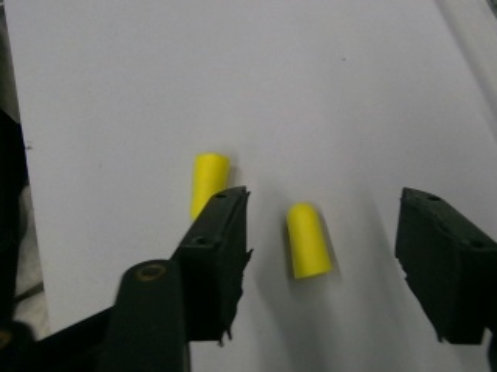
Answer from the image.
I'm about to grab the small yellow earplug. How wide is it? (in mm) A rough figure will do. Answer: 12mm
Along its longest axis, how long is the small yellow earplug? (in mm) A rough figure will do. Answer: 25mm
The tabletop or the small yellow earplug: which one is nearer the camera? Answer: the small yellow earplug
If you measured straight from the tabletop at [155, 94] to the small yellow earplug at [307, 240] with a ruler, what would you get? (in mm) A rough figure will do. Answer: 85mm
